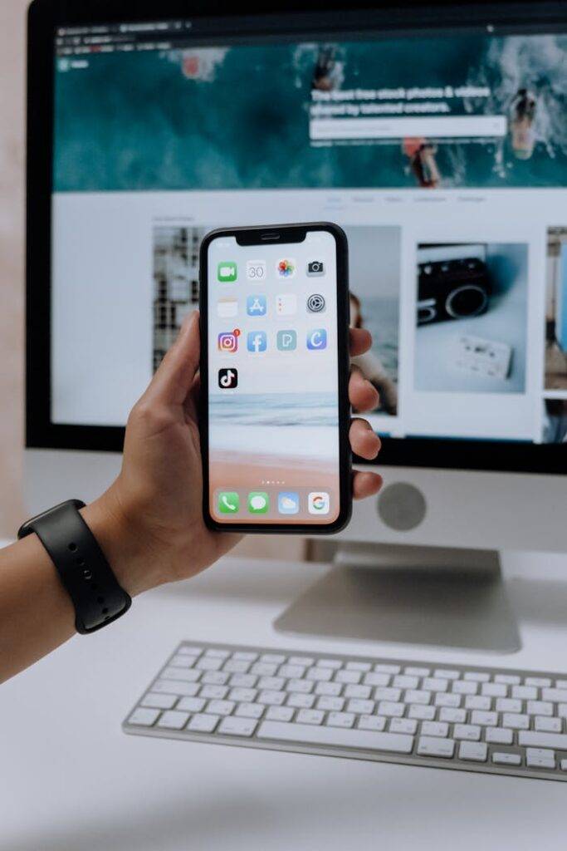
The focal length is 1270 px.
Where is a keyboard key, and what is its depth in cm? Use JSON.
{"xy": [337, 736], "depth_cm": 63.3}
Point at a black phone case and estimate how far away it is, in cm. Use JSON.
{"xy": [342, 376], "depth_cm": 66.9}
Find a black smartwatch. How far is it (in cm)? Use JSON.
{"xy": [79, 566], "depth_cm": 65.4}
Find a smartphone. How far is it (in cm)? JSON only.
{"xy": [276, 378], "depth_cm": 68.2}
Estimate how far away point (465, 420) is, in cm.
81.6
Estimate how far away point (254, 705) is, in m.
0.661
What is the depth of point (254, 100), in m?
0.843
